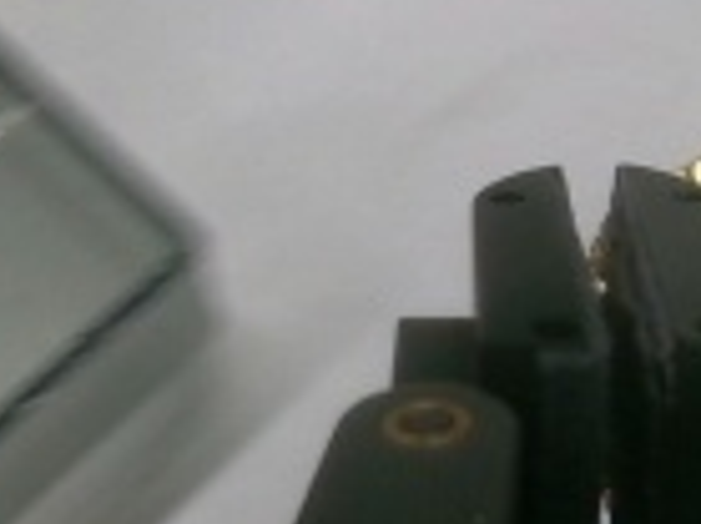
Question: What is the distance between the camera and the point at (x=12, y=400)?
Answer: Somewhere near 15.7 centimeters.

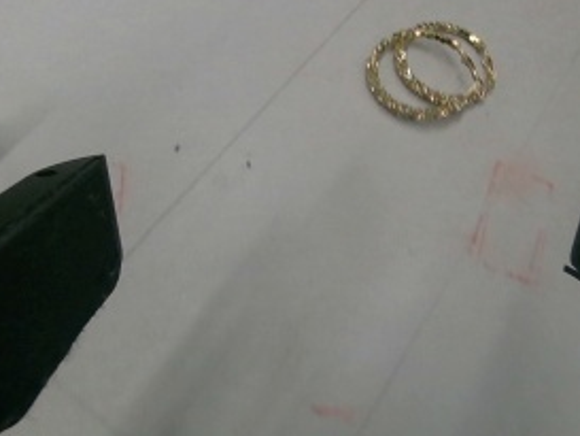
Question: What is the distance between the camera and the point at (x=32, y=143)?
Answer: Somewhere near 16.7 centimeters.

